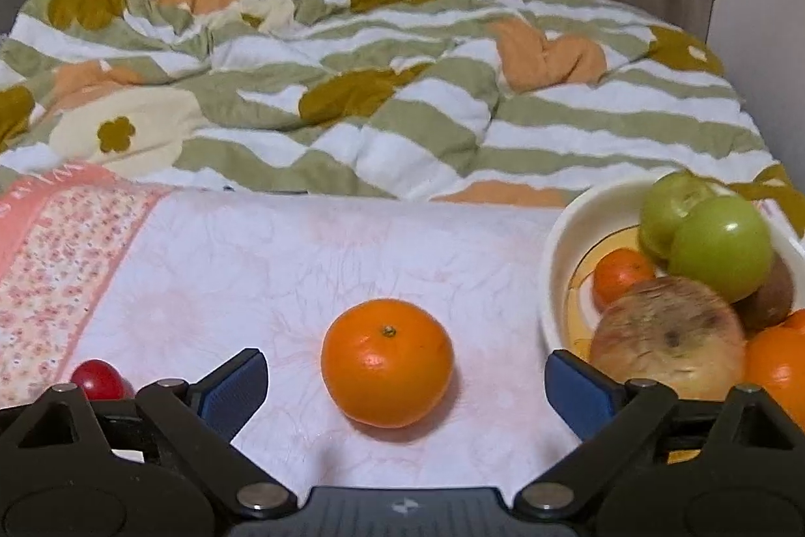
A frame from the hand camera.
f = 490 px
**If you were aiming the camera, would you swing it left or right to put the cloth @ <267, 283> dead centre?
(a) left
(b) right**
a

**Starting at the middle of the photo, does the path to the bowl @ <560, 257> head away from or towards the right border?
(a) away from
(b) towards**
b

